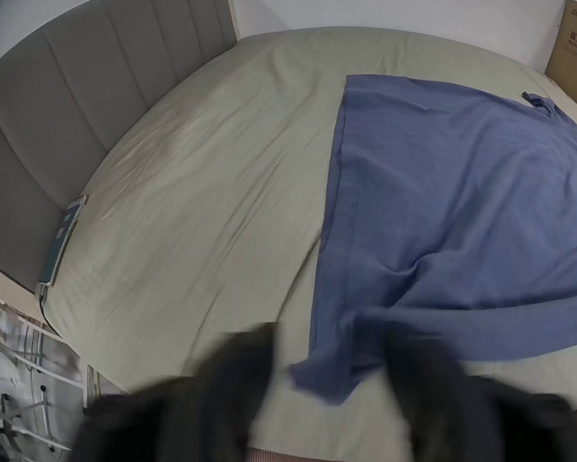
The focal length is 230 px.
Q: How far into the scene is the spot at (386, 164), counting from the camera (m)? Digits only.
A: 0.22
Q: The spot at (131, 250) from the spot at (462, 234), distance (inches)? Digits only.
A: 13
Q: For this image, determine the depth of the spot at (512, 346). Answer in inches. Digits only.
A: 4
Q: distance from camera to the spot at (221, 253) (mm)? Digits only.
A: 200
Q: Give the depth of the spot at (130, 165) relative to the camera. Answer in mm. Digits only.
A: 330
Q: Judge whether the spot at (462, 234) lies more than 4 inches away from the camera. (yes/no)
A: yes
